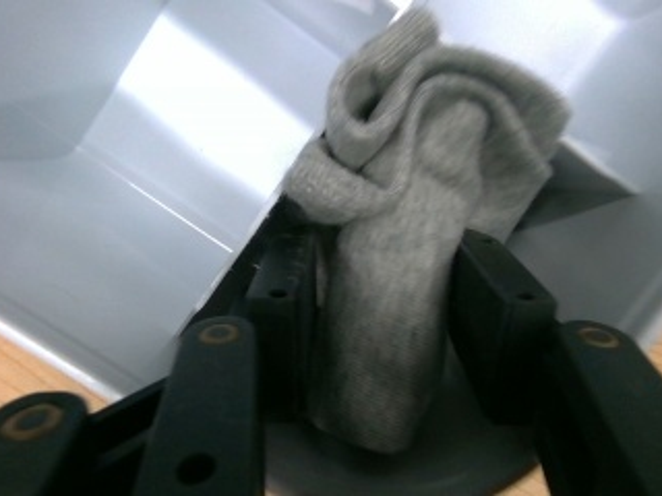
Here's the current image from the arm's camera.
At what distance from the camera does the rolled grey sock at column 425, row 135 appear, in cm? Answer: 8.6 centimetres
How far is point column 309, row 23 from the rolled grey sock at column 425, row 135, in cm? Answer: 7.1 centimetres
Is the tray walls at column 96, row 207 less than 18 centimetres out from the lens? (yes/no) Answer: yes
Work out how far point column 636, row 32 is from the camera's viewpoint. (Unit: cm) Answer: 13.0 centimetres
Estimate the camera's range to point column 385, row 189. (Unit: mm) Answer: 86 millimetres
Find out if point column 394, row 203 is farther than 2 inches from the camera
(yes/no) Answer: yes
